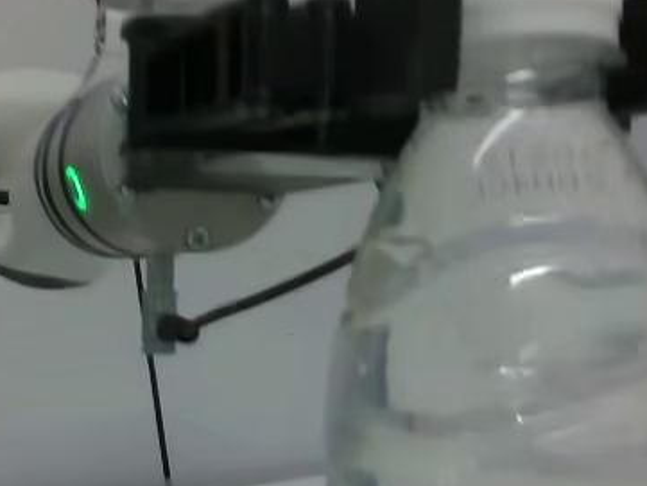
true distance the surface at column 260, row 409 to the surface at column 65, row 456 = 14cm
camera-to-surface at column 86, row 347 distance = 72cm
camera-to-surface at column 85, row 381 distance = 72cm
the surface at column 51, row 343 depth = 71cm
